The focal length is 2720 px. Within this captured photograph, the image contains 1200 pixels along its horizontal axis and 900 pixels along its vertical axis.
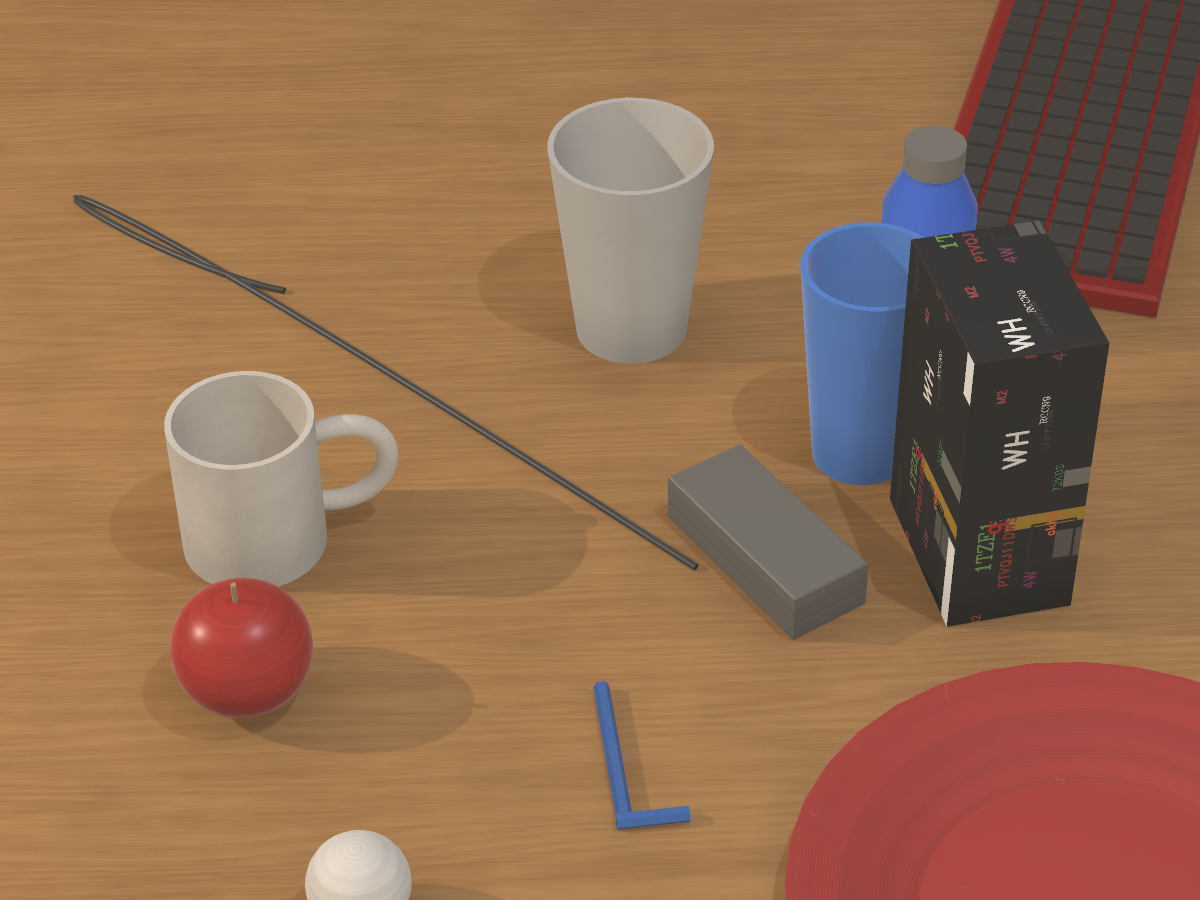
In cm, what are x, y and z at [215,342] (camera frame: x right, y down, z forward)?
(-19.6, -5.5, 138.6)

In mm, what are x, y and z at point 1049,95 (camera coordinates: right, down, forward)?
(251, -198, 1517)

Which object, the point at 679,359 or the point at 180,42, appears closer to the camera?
the point at 679,359

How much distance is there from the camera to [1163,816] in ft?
3.740

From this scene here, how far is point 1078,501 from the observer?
119.3 cm

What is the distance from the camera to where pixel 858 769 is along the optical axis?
114.2cm

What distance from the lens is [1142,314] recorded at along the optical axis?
54.74 inches

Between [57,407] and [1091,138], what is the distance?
22.54 inches

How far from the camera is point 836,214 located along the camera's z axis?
1.460m

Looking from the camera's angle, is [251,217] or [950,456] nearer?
[950,456]

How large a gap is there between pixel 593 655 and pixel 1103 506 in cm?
25.9

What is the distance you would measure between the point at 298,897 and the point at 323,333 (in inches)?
14.26

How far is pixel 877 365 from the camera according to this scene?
4.073 ft

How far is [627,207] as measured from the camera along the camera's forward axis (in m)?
1.290

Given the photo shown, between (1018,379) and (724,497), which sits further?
(724,497)

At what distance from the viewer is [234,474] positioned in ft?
3.947

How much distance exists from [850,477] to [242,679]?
1.042ft
